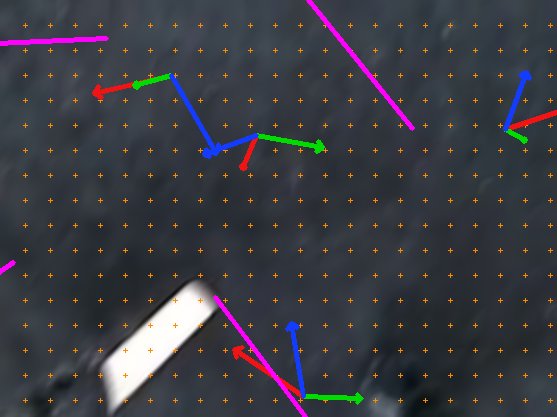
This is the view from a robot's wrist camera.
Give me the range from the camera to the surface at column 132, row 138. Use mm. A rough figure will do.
It's roughly 126 millimeters from the lens.

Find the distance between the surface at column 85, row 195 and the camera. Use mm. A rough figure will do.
Looks like 128 millimeters.

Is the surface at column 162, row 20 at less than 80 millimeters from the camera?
no

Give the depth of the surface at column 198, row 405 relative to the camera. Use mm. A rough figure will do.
It's roughly 133 millimeters from the lens.

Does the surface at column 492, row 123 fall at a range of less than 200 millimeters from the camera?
yes

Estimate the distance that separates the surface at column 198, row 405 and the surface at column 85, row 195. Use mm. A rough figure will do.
roughly 33 millimeters

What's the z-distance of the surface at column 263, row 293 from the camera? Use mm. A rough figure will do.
I'd say 130 millimeters.

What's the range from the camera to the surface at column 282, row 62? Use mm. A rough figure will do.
123 millimeters, roughly.

